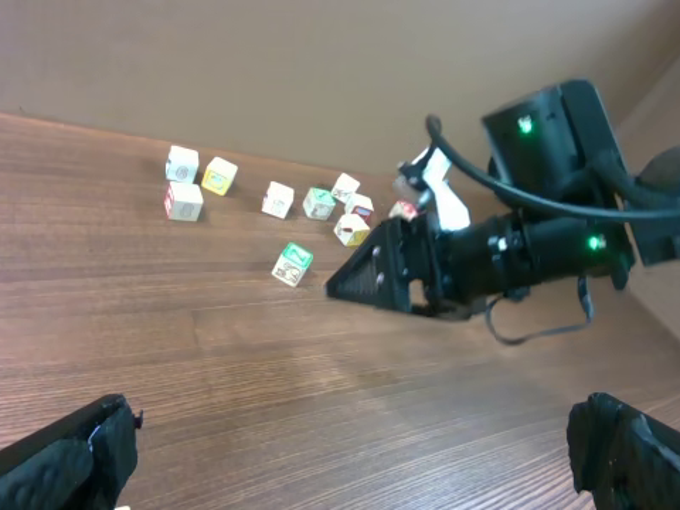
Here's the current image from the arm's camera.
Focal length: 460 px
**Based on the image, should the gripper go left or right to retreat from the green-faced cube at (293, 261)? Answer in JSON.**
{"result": "right"}

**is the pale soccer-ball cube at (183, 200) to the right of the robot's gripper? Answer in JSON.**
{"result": false}

